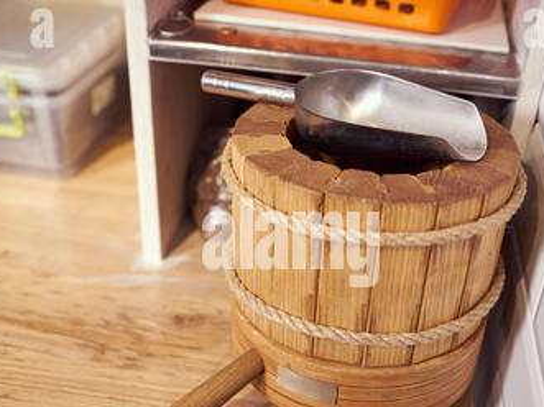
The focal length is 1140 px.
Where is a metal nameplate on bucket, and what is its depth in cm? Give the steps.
Position in the image: (308, 386)
Edge pixels: (276, 374), (337, 397)
Span in pixels = √((337 − 276)² + (397 − 374)²) = 65 px
Real span ≈ 5.9 cm
Depth = focal length × real span ÷ span in pixels = 1140 × 5.9 ÷ 65 = 103.5 cm
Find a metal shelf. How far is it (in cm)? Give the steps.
Position in the image: (332, 54)
Edge pixels: (148, 38), (520, 74)
Span in pixels = √((520 − 148)² + (74 − 38)²) = 374 px
Real span ≈ 37.6 cm
Depth = focal length × real span ÷ span in pixels = 1140 × 37.6 ÷ 374 = 114.6 cm
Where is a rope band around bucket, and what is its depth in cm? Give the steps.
Position in the image: (378, 237)
Edge pixels: (234, 194), (503, 224)
Span in pixels = √((503 − 234)² + (224 − 194)²) = 271 px
Real span ≈ 22.7 cm
Depth = focal length × real span ÷ span in pixels = 1140 × 22.7 ÷ 271 = 95.5 cm
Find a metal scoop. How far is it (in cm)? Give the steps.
Position in the image: (367, 115)
Edge pixels: (202, 82), (485, 138)
Span in pixels = √((485 − 202)² + (138 − 82)²) = 288 px
Real span ≈ 26.2 cm
Depth = focal length × real span ÷ span in pixels = 1140 × 26.2 ÷ 288 = 103.7 cm
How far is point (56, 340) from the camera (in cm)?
116.4
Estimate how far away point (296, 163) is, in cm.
97.1
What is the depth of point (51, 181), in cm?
144.0
